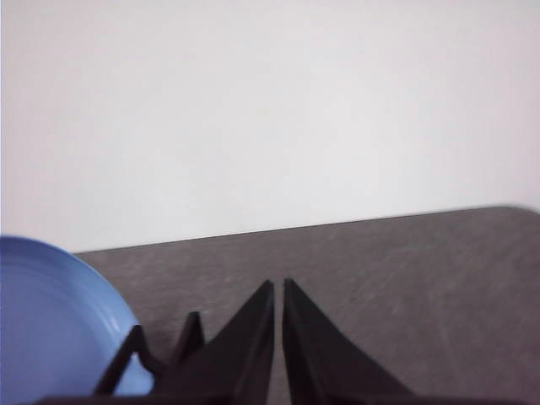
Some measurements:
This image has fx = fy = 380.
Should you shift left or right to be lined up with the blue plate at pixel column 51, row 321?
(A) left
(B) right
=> (A) left
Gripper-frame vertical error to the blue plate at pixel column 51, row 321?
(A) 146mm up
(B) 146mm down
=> (B) 146mm down
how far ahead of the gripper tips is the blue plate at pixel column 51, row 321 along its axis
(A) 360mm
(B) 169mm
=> (B) 169mm
